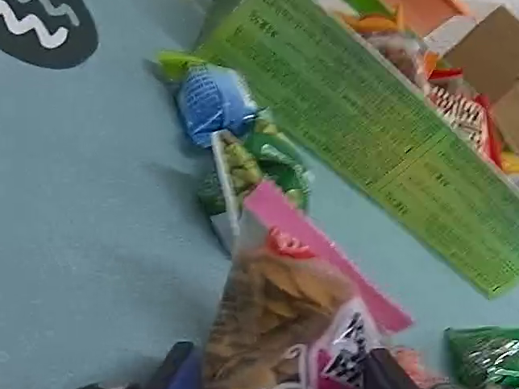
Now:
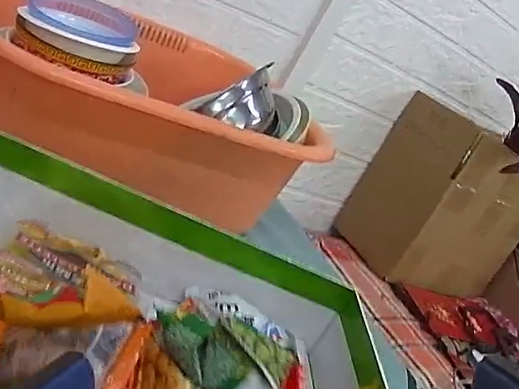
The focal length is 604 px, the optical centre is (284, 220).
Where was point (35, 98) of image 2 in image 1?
out of view
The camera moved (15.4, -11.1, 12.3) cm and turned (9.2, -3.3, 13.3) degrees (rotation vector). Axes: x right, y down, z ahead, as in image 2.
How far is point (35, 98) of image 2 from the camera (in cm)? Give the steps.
In image 1: out of view, so can't triangulate
Depth by eye ≈ 36.3 cm
